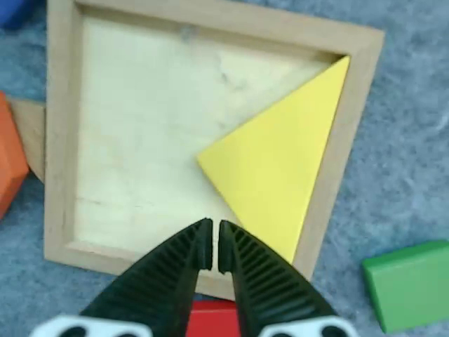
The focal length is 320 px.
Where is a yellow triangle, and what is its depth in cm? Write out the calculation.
Position in the image: (280, 164)
Edges: (227, 134), (321, 161)
Apparent size = √((321 − 227)² + (161 − 134)²) = 98 px
Real size ≈ 3.7 cm
Distance from the camera = focal length × real size / apparent size = 320 × 3.7 / 98 = 12.1 cm
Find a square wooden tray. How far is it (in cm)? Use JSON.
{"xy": [62, 140], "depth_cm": 12.9}
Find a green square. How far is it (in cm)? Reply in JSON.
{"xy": [407, 283], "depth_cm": 12.8}
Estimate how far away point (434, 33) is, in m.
0.114
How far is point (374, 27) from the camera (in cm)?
11.6
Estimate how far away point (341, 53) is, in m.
0.111
